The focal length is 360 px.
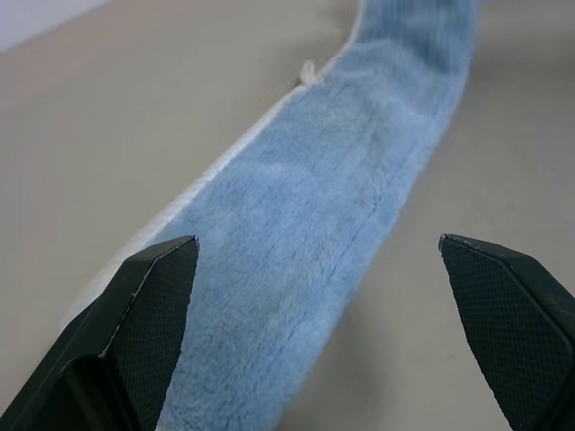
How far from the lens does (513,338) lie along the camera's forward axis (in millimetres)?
71

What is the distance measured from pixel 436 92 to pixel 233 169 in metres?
0.139

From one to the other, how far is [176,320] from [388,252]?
0.108 metres

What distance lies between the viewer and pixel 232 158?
212 millimetres

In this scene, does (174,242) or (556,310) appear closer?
(556,310)

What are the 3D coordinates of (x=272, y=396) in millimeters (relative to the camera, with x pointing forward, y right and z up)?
(129, -5, -66)

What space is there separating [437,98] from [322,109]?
0.074 meters

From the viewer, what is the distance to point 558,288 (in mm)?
68

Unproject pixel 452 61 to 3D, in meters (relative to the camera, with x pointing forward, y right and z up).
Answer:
(0.231, 0.108, 0.103)

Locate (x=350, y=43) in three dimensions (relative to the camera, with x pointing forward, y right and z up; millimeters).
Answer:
(256, 46, 126)

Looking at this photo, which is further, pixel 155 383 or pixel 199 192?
pixel 199 192

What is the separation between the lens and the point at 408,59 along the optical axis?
23.6 cm

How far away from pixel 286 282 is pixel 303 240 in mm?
23

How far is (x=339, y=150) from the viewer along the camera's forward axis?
0.197 meters

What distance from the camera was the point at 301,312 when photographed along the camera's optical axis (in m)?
0.146

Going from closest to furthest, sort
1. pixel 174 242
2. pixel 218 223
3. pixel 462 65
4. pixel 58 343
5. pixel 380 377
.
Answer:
pixel 58 343 → pixel 174 242 → pixel 380 377 → pixel 218 223 → pixel 462 65

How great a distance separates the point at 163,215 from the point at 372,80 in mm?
156

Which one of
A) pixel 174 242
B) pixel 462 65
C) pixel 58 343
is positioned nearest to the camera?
pixel 58 343

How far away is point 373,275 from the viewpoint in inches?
6.21

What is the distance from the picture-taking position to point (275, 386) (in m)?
0.130

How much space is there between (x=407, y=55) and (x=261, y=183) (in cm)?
14.0

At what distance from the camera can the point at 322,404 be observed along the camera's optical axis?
126 millimetres

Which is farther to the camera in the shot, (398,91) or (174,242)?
(398,91)
